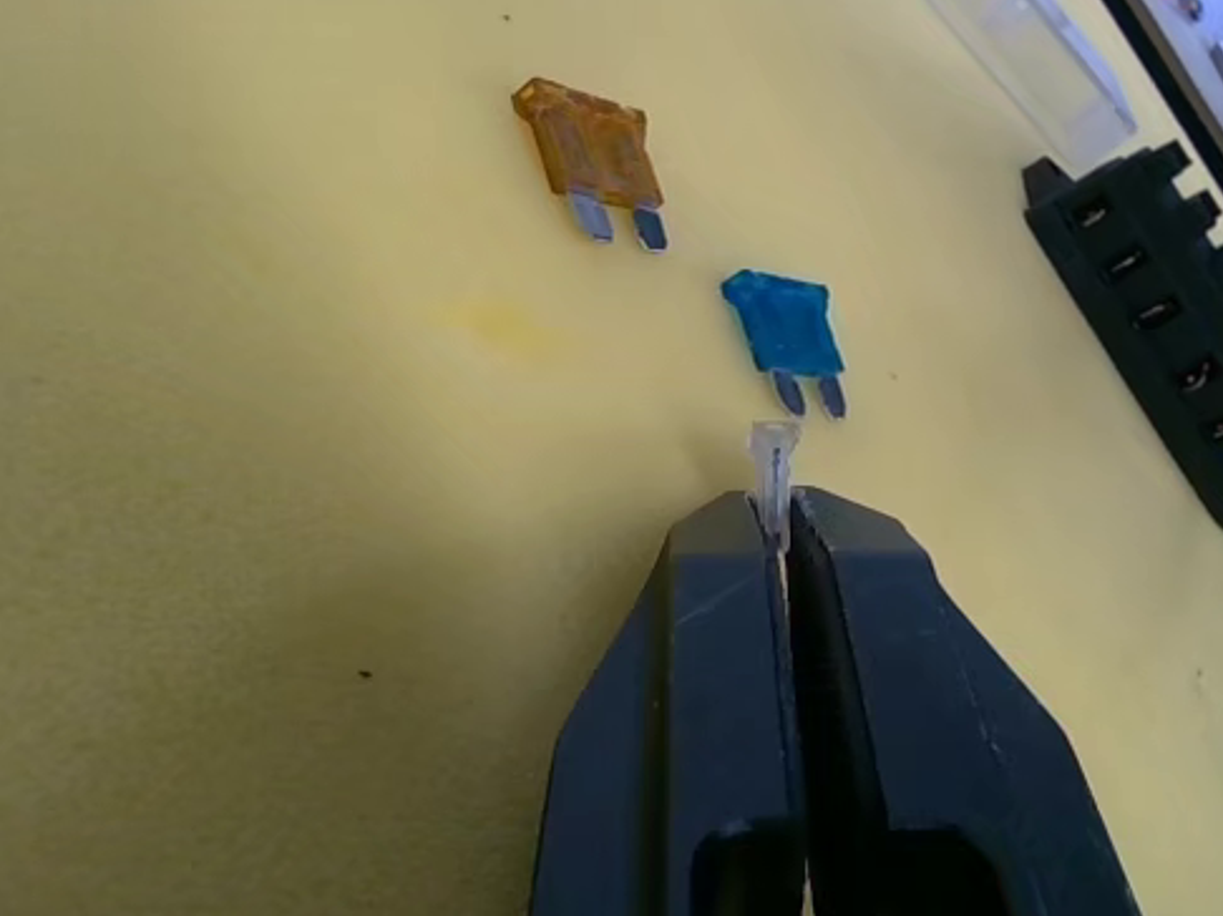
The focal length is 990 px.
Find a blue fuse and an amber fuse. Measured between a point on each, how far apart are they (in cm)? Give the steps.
Blue fuse: pixel (783, 318), depth ≈ 14.5 cm
Amber fuse: pixel (592, 142), depth ≈ 13.0 cm
Gap in the image plane ≈ 3.4 cm
Depth gap = 14.5 - 13.0 = 1.5 cm
Distance = √(gap in the image plane² + depth gap²) = √(3.4² + 1.5²) = 3.7 cm
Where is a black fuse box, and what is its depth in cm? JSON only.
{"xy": [1176, 333], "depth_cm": 27.2}
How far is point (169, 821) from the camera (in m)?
0.067
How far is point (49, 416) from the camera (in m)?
0.074
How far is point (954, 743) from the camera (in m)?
0.064
